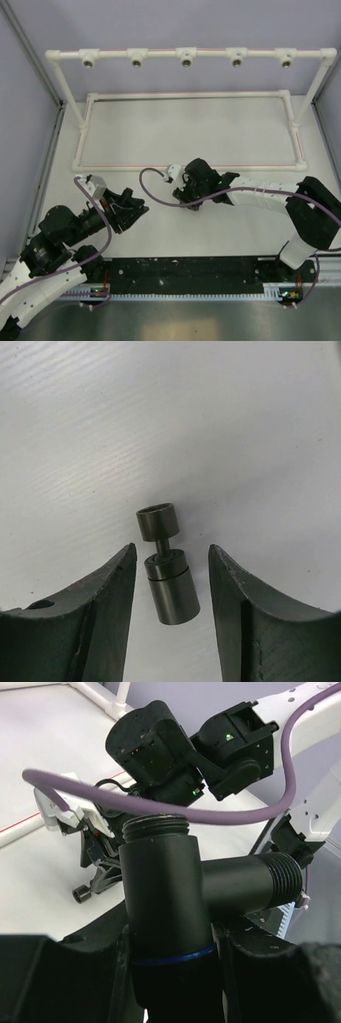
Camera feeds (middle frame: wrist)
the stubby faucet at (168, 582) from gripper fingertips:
24 millimetres
